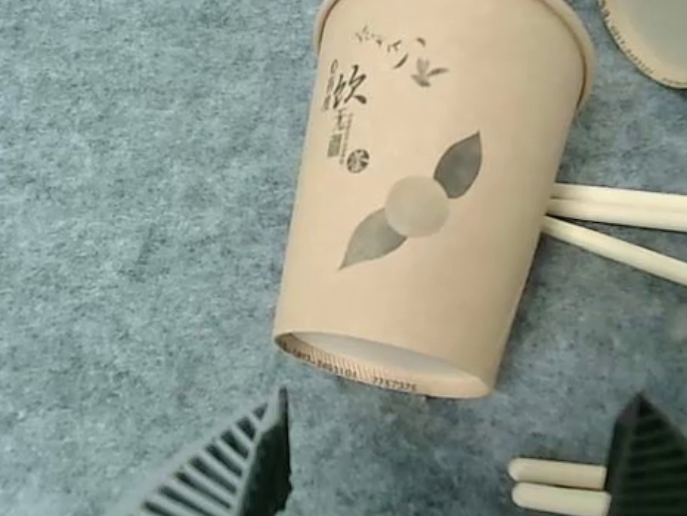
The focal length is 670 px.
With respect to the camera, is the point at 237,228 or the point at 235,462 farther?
the point at 237,228

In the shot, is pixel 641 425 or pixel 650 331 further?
pixel 650 331

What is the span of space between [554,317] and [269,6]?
0.438 ft

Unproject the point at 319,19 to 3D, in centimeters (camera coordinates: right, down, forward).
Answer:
(-0.6, -5.5, 16.0)

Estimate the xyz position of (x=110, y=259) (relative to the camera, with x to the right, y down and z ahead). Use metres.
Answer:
(-0.064, 0.000, 0.185)

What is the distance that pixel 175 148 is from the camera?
0.199 m

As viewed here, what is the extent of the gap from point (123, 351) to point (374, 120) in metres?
0.090

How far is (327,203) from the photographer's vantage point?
5.34 inches

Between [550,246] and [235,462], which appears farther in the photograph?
[550,246]

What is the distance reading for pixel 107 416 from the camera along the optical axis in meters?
0.166

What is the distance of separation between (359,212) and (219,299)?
0.062 m

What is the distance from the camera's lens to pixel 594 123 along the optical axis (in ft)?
0.608

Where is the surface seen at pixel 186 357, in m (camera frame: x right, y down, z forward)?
(-0.040, 0.025, 0.171)

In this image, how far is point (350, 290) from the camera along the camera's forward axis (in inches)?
5.01

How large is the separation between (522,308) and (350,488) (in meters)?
0.060

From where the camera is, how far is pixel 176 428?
163 millimetres

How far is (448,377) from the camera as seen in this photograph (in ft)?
0.479

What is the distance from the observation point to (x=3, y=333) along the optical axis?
179 mm

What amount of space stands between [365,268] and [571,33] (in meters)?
0.068

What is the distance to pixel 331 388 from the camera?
0.162 meters

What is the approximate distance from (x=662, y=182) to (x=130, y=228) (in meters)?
0.143
